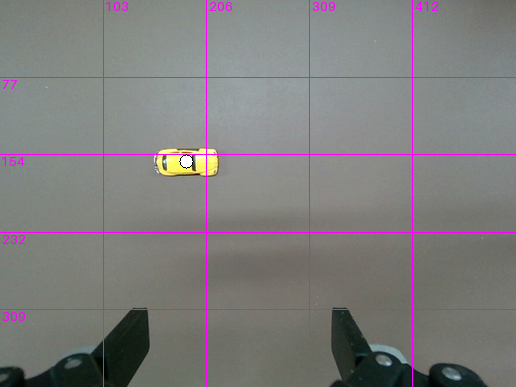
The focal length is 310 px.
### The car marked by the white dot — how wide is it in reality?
About 4.3 centimeters across.

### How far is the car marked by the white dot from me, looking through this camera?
It's roughly 53.0 centimeters from the lens.

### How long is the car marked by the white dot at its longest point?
Somewhere around 10.9 centimeters.

